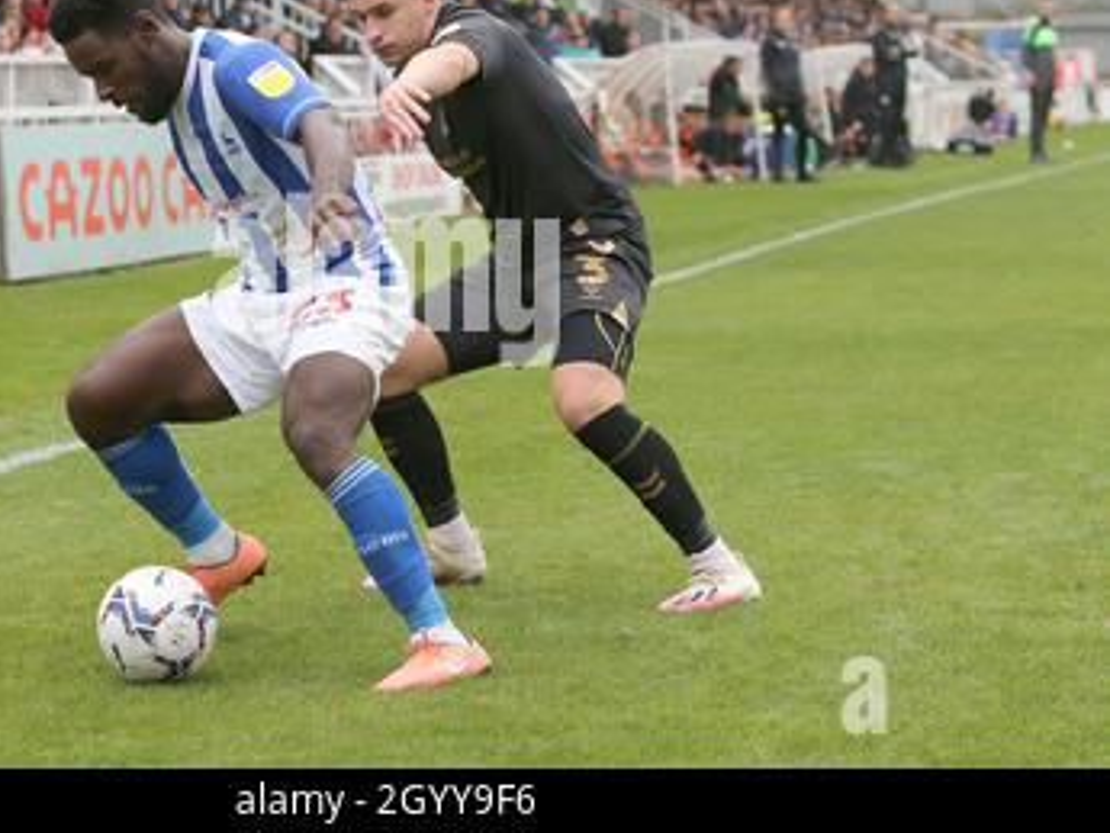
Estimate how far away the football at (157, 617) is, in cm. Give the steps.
Edge pixels: (95, 624), (219, 624)
Actual span ≈ 29.2 cm
Span in pixels = 219 - 95 = 124 px
Focal length ≈ 4770 px
Distance from the camera = focal length · actual span / span in pixels = 4770 · 29.2 / 124 = 1123.3 cm
